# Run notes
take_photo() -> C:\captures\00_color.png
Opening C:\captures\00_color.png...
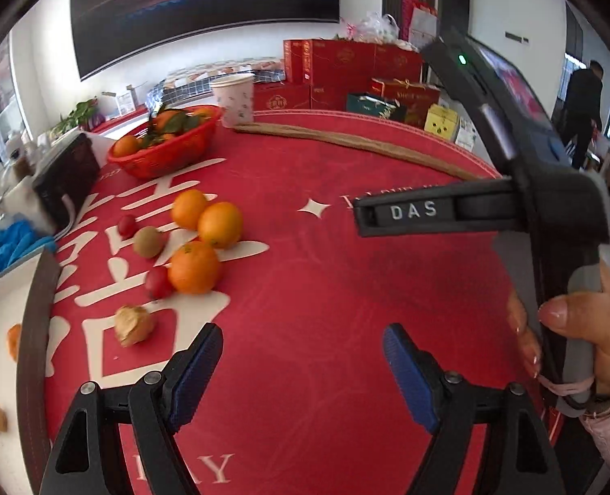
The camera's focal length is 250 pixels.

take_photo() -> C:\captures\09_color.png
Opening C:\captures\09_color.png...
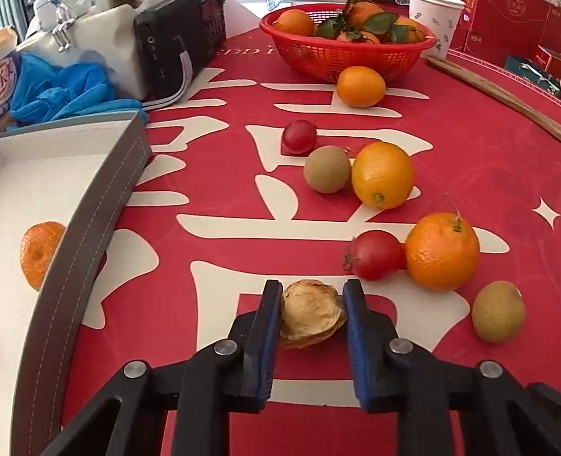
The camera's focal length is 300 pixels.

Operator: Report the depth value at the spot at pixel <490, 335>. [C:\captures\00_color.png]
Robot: 130 mm
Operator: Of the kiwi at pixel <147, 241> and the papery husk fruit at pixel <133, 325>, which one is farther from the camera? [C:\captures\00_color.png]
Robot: the kiwi
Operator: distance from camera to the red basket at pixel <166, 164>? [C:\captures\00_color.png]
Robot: 245 mm
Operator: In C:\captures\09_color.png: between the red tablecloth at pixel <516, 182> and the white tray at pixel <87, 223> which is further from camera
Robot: the red tablecloth
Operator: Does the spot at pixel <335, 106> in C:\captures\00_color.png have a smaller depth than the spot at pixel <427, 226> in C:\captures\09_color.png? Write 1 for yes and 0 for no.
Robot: 0
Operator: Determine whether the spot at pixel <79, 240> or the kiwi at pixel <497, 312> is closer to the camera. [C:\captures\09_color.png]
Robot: the kiwi at pixel <497, 312>
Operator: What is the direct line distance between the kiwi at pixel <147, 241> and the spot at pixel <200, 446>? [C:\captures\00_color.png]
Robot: 149 mm
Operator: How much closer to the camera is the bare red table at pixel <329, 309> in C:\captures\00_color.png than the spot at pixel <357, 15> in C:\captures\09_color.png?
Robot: 52 mm
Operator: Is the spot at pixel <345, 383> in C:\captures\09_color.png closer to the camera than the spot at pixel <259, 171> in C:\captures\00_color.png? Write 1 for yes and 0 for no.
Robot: 1
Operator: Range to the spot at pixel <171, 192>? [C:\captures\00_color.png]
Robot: 241 mm
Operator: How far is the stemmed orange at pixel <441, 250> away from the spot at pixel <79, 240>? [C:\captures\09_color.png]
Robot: 163 mm
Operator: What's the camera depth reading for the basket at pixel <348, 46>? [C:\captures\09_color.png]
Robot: 186 mm
